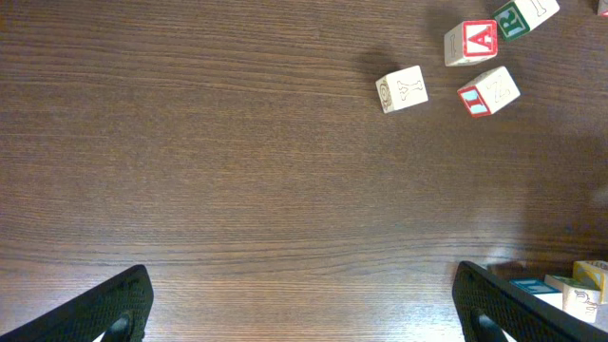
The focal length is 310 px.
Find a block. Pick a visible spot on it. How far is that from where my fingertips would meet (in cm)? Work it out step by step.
Where the fingertips would meet: at (301, 281), depth ≈ 9.5 cm
Block: at (490, 91), depth ≈ 26.1 cm
Ahead = object depth - fingertip depth = 26.1 - 9.5 = 16.6 cm
Right of the fingertips ≈ 16.0 cm
Down from the fingertips ≈ -10.2 cm
Straight-line distance = √(ahead² + right² + down²) = √(16.6² + 16.0² + (-10.2)²) = 25.2 cm
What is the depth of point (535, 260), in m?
0.310
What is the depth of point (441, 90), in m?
0.290
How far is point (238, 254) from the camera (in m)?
0.289
